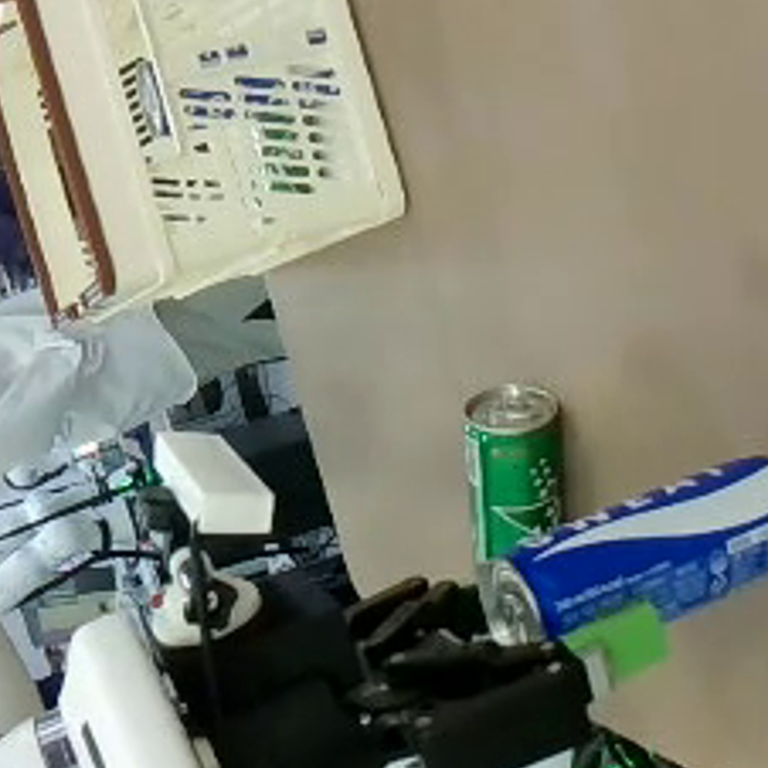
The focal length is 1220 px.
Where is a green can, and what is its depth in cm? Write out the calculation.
Position in the image: (511, 423)
Opposite edges: (467, 474), (562, 474)
Size in pixels = 562 - 467 = 95 px
True size ≈ 5.3 cm
Depth = focal length × true size / size in pixels = 1220 × 5.3 / 95 = 68.1 cm
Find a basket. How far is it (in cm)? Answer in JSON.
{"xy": [171, 66], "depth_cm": 70.7}
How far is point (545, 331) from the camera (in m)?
0.65
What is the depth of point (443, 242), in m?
0.74
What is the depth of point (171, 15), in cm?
70.1
